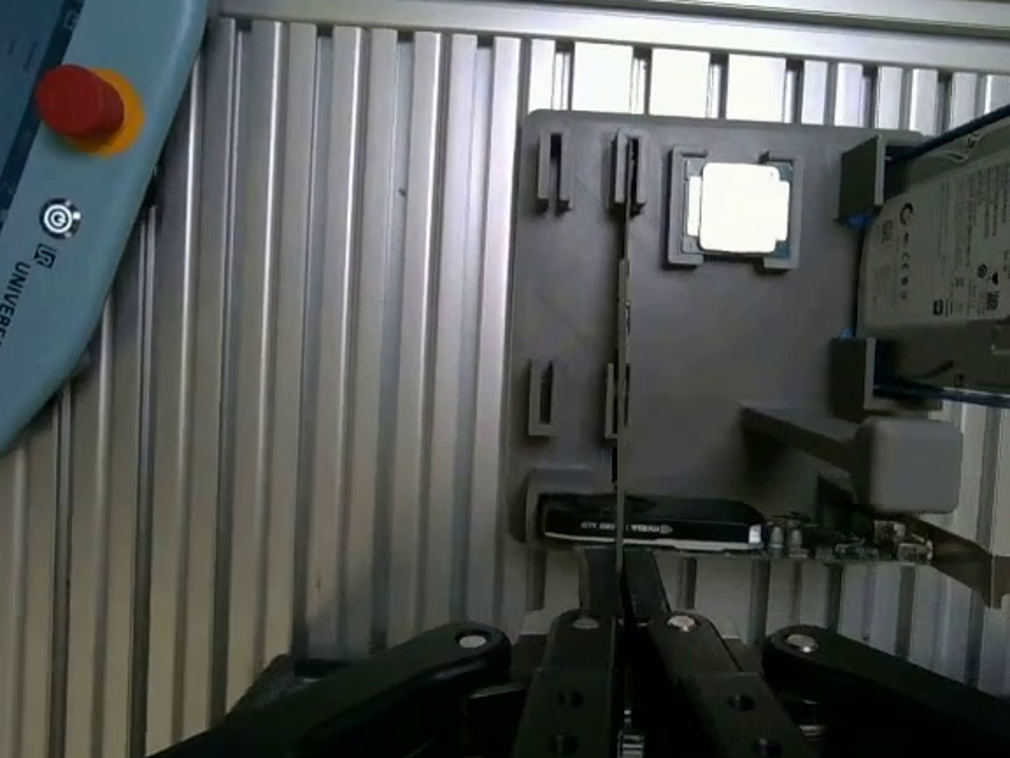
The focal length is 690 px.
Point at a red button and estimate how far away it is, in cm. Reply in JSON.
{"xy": [79, 104], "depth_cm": 27.8}
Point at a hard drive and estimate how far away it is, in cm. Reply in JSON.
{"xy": [988, 288], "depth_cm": 24.8}
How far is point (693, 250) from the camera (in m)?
0.334
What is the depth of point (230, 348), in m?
0.347
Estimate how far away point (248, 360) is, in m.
0.344
